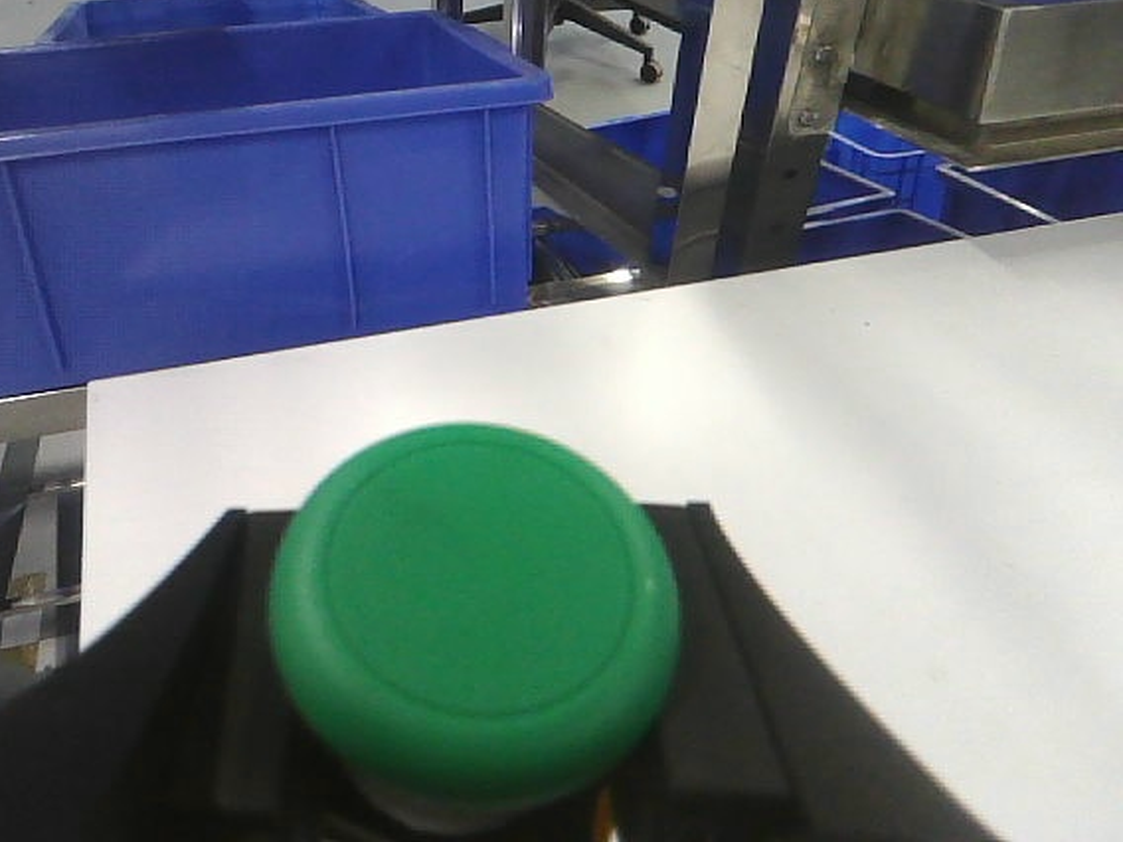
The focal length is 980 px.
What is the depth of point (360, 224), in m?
0.640
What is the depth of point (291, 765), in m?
0.084
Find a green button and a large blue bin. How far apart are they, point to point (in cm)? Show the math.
Green button: pixel (475, 599), depth ≈ 8.6 cm
Large blue bin: pixel (127, 16), depth ≈ 123.2 cm
Gap across the image ≈ 58.6 cm
Depth gap = 123.2 - 8.6 = 114.6 cm
Straight-line distance = sqrt(gap across the image^2 + depth gap^2) = sqrt(58.6^2 + 114.6^2) = 128.7 cm
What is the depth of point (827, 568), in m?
0.461
